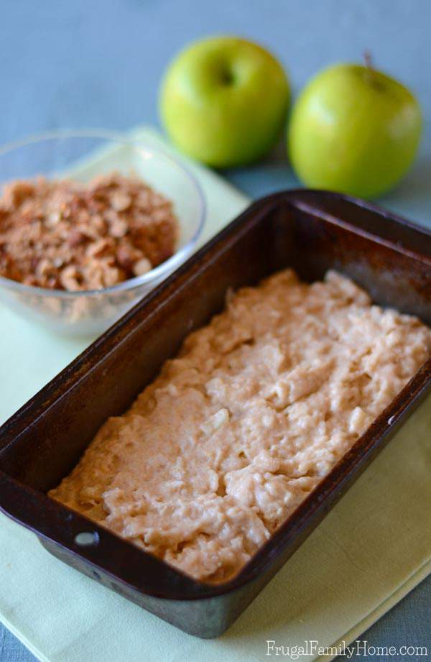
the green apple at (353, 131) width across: 76 millimeters
